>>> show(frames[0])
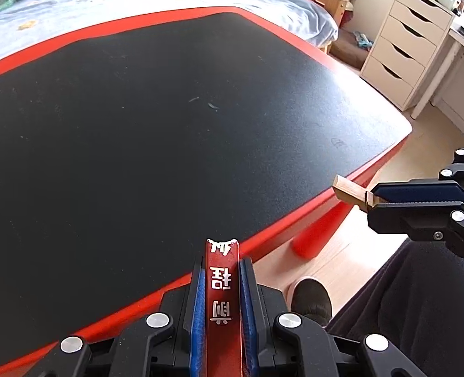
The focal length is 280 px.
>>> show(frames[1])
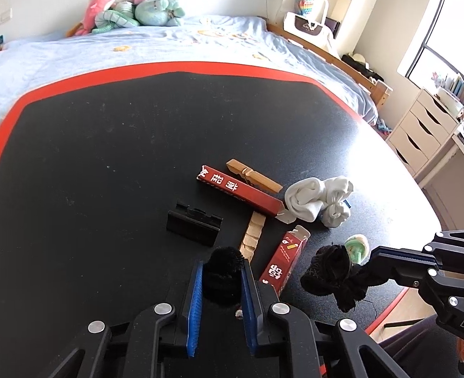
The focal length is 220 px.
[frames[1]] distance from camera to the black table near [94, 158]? Its depth is about 0.193 m.
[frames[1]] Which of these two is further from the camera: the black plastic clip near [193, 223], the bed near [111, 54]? the bed
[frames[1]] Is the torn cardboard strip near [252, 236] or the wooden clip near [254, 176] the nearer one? That's the torn cardboard strip.
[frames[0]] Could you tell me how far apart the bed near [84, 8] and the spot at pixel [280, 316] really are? I'd say 0.988 m.
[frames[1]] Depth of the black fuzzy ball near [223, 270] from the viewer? Roughly 0.109 m from the viewpoint.
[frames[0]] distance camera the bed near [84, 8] It's about 0.673 m away.
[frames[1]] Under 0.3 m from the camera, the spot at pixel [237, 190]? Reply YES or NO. YES
